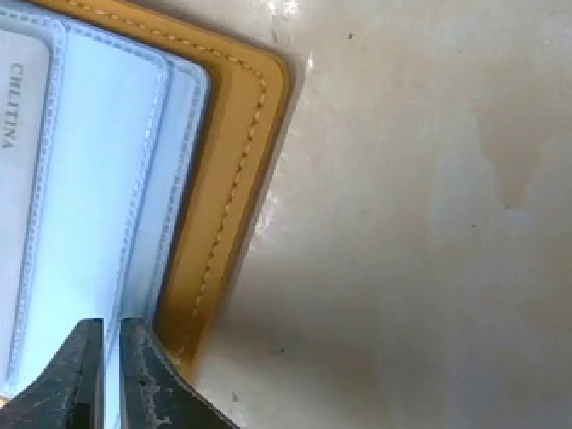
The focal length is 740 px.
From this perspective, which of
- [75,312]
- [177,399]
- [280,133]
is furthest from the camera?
[75,312]

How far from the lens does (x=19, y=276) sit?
0.152m

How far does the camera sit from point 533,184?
11.0cm

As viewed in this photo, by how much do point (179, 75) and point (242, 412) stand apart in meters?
0.066

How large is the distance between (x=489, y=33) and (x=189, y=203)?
57 mm

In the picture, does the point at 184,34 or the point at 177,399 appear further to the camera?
the point at 184,34

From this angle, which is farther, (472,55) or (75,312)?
(75,312)

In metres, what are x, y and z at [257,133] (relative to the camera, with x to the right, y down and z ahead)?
(-0.005, -0.014, 0.127)

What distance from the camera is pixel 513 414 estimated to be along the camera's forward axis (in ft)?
0.388

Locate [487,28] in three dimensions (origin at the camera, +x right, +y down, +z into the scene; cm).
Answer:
(2.7, -2.5, 10.9)

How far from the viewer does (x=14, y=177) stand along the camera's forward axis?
0.143 m

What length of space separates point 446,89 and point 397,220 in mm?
21

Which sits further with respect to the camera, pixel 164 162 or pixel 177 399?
pixel 164 162

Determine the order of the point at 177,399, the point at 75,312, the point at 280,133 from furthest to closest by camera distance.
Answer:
the point at 75,312 → the point at 280,133 → the point at 177,399

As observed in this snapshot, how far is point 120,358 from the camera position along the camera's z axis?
113 millimetres

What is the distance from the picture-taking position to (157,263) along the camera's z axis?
0.454ft

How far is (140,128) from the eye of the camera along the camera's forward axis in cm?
13.2

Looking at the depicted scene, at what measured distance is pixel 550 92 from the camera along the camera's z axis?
106mm

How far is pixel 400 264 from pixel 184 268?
4.1 centimetres

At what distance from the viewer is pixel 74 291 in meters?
0.148

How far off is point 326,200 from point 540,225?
3.2 centimetres

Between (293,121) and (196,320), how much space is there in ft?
0.143

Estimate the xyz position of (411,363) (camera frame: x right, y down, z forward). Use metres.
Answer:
(0.019, 0.024, 0.125)
